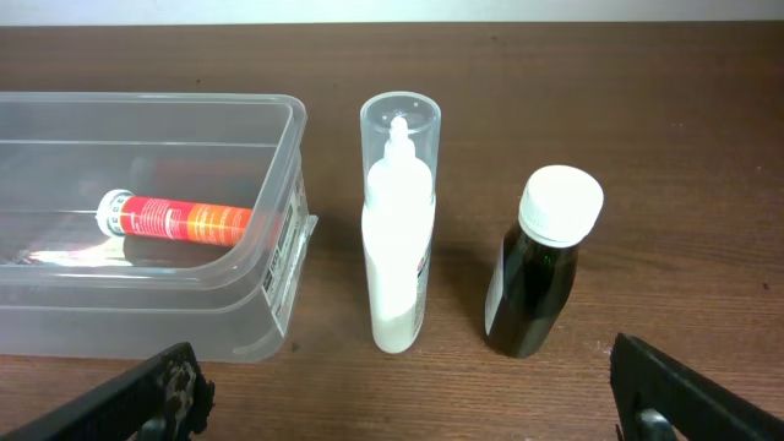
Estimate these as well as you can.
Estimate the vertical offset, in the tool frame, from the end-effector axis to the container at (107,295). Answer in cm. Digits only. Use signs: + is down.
2.8
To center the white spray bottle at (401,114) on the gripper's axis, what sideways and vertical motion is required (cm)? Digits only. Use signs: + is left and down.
(-0.4, -4.5)
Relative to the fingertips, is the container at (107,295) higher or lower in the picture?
higher
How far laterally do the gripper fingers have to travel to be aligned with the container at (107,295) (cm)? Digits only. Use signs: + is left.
12.0
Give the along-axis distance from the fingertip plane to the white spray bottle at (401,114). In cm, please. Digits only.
8.0
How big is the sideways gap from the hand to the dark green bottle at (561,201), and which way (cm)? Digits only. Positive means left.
-6.7
